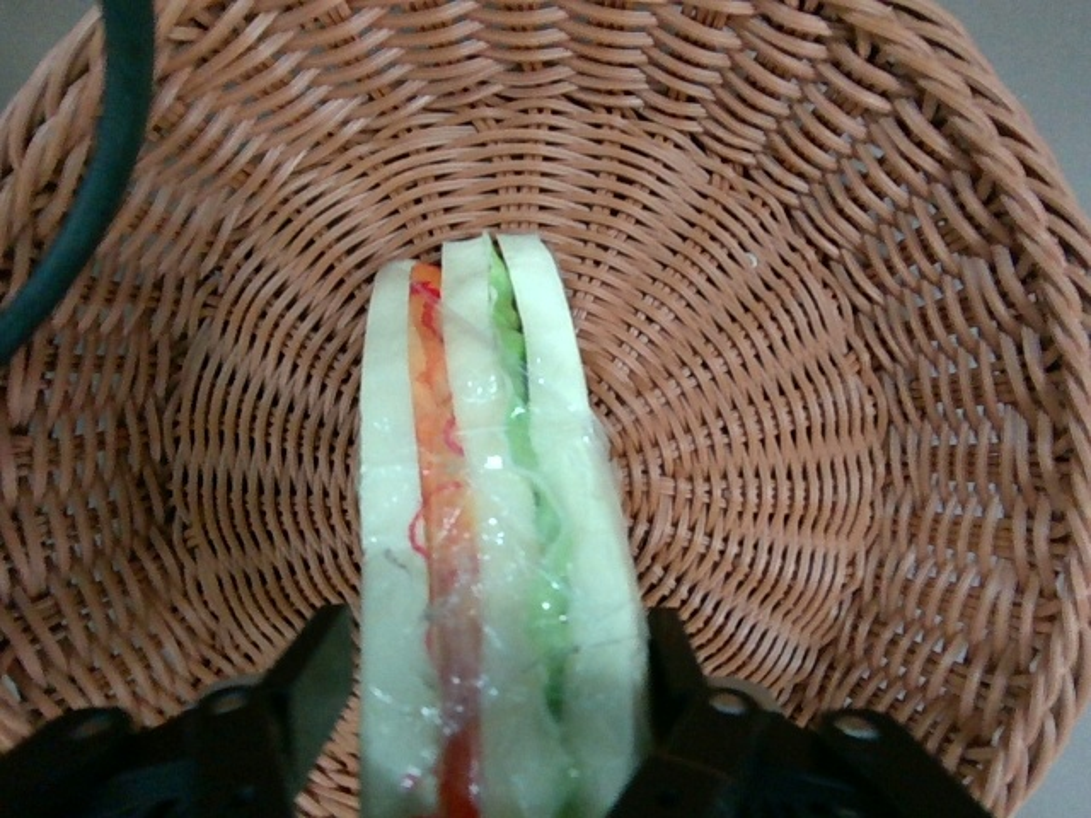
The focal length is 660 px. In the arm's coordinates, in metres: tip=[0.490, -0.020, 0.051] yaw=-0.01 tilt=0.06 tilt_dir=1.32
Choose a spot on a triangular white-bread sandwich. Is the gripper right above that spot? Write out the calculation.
Triangular white-bread sandwich: at (493, 564)
Where the gripper would land: (501, 629)
Error right in the picture ≈ 0.001 m
Error up in the picture ≈ 0.025 m
Picture right, in the arm's axes = (cos(yaw), sin(yaw)) = (cos(-0.01), sin(-0.01)) = (1.000, -0.010)
Picture up, in the arm's axes = (-sin(yaw), cos(yaw)) = (0.010, 1.000)
Move = error right · picture right + error up · picture up = 0.001 · (1.000, -0.010) + 0.025 · (0.010, 1.000) = (0.001, 0.025) m
New position = tip + move = (0.490, -0.020) + (0.001, 0.025) = (0.491, 0.005) m
Distance to move = √(0.001² + 0.025²) = 0.025 m
Lined up (within 0.02 m)? 0.025 ≥ 0.02, so no
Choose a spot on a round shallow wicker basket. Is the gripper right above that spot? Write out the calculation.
Round shallow wicker basket: at (820, 341)
Where the gripper would land: (501, 629)
Error right in the picture ≈ 0.094 m
Error up in the picture ≈ 0.071 m
Picture right, in the arm's axes = (cos(yaw), sin(yaw)) = (cos(-0.01), sin(-0.01)) = (1.000, -0.010)
Picture up, in the arm's axes = (-sin(yaw), cos(yaw)) = (0.010, 1.000)
Move = error right · picture right + error up · picture up = 0.094 · (1.000, -0.010) + 0.071 · (0.010, 1.000) = (0.095, 0.070) m
New position = tip + move = (0.490, -0.020) + (0.095, 0.070) = (0.585, 0.050) m
Distance to move = √(0.095² + 0.070²) = 0.118 m
Lined up (within 0.02 m)? 0.118 ≥ 0.02, so no
